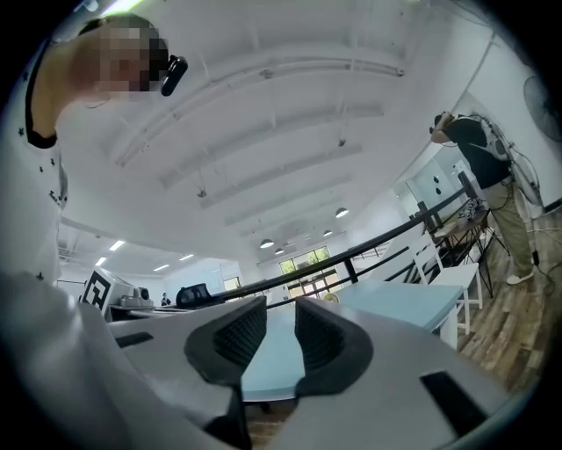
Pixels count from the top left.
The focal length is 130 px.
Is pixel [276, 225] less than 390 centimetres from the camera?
No.
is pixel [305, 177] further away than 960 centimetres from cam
No.
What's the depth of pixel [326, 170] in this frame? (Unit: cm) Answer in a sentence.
The range from the camera to pixel [326, 170] is 410.1 centimetres.
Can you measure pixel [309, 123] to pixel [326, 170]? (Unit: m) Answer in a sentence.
Measured point to point, pixel [309, 123] and pixel [326, 170] are 2.028 metres apart.
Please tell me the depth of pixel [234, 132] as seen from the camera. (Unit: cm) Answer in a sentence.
From the viewpoint of this photo, pixel [234, 132] is 208.4 centimetres away.
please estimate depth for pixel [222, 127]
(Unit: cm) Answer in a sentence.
The depth of pixel [222, 127] is 190.8 centimetres.
